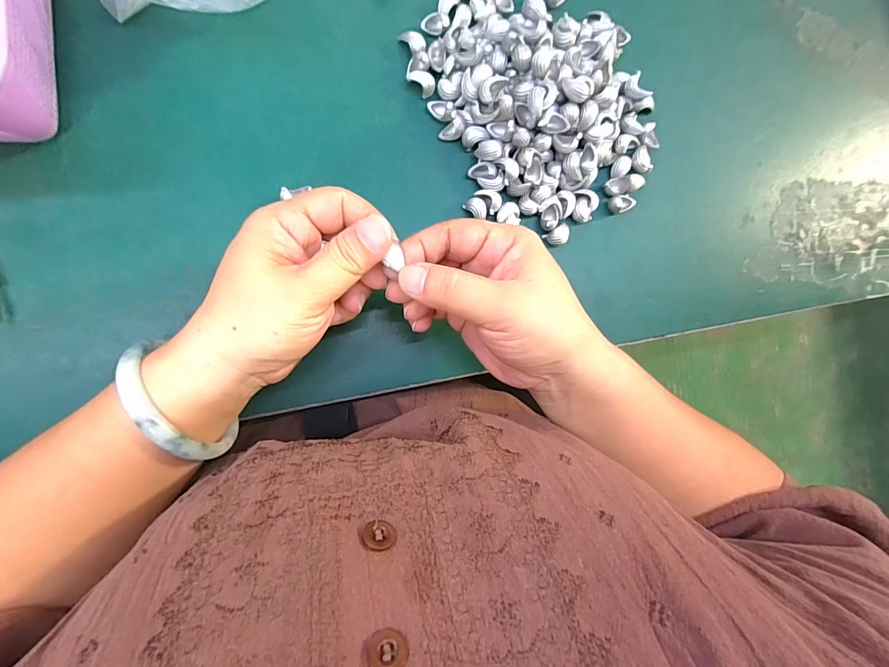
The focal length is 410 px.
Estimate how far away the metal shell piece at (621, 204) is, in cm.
29.9
